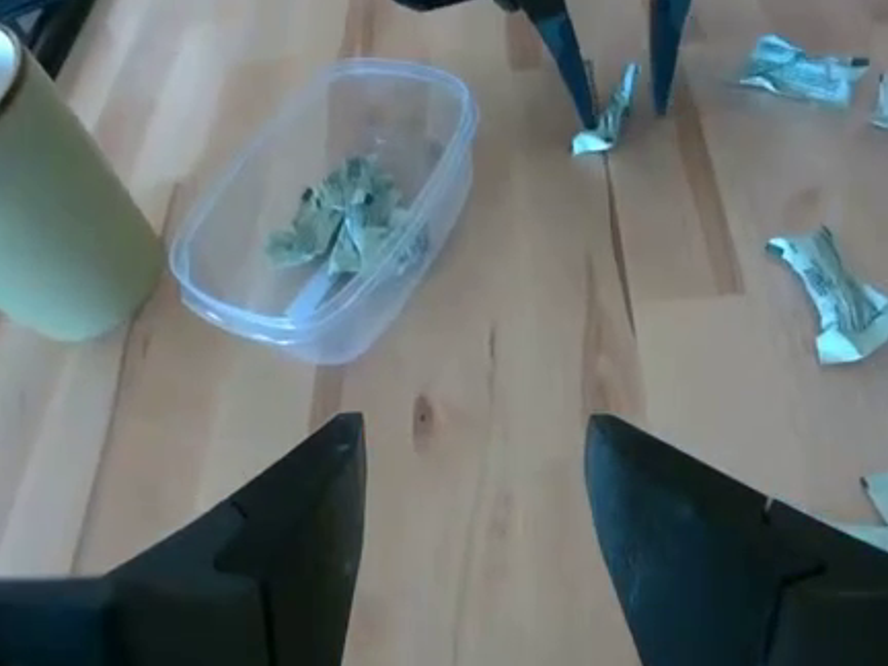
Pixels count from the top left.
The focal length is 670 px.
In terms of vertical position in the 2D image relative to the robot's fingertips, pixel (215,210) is further up.
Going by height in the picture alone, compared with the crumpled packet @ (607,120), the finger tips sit lower.
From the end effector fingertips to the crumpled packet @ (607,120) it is 24.5 centimetres.
